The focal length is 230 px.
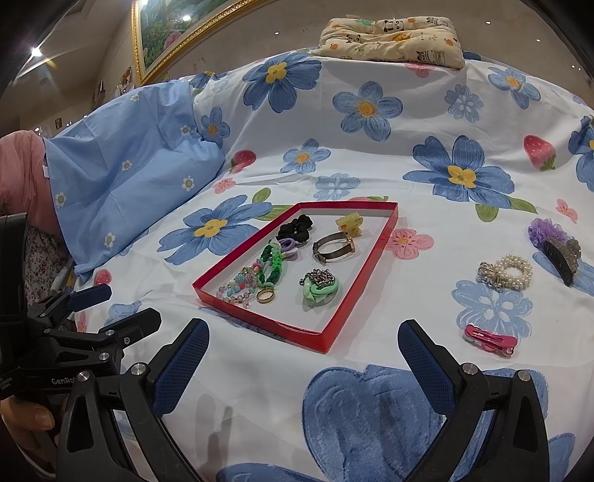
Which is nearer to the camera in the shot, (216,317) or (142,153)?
(216,317)

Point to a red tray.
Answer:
[357, 274]

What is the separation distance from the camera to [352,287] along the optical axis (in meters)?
0.220

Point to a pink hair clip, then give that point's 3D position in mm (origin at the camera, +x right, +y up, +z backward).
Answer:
(489,340), at (170, -78, -143)

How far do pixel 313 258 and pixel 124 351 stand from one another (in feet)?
0.929

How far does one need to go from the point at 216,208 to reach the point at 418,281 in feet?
1.712

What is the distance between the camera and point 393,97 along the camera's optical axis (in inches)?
17.82

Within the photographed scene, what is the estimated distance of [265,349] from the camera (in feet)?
0.565

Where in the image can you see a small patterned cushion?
(393, 39)

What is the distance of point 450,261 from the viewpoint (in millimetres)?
250

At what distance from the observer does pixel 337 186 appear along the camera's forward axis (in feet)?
1.694

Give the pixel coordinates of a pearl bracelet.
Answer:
[507,271]

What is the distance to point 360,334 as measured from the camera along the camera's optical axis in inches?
7.86

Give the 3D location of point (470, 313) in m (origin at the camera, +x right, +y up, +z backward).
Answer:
(0.174, -0.061, -0.182)

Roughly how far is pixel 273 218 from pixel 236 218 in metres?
0.096

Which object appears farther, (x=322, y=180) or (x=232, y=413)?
(x=322, y=180)

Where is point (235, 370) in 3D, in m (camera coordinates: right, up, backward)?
(-0.054, -0.097, -0.166)

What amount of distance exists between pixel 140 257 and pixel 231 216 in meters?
0.245

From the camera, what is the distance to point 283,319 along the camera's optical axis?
0.241 meters

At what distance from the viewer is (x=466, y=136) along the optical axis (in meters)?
0.409

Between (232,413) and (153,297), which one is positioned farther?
(153,297)
